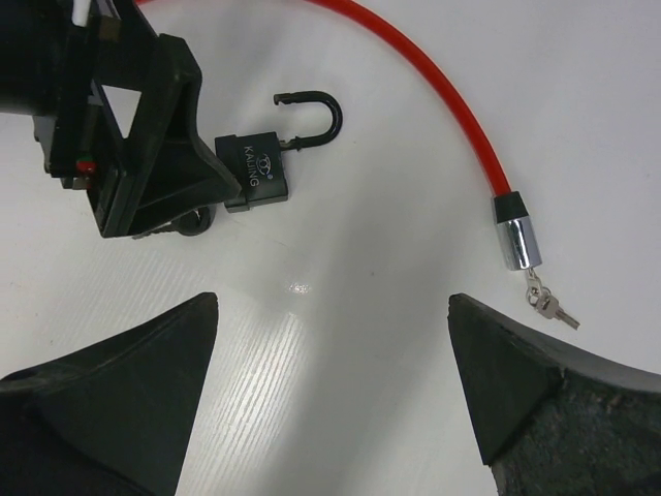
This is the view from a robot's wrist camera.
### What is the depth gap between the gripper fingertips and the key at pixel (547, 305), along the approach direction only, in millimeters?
about 93 millimeters

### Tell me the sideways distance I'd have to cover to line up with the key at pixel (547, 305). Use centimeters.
17.1 centimeters to the right

